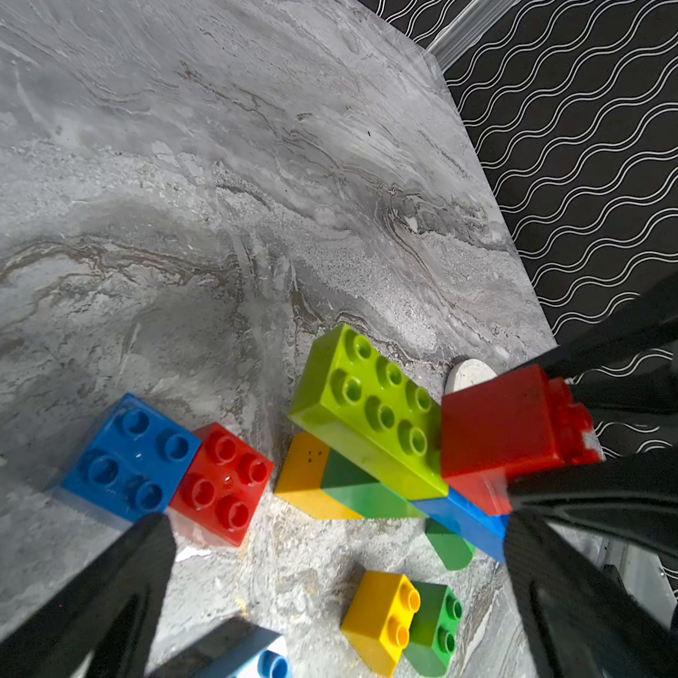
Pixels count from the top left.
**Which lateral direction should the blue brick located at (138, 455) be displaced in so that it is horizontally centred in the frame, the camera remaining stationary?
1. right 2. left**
1

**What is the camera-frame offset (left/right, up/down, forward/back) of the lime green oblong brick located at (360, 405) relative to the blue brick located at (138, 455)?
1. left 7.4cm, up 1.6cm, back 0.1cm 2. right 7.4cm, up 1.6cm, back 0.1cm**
2

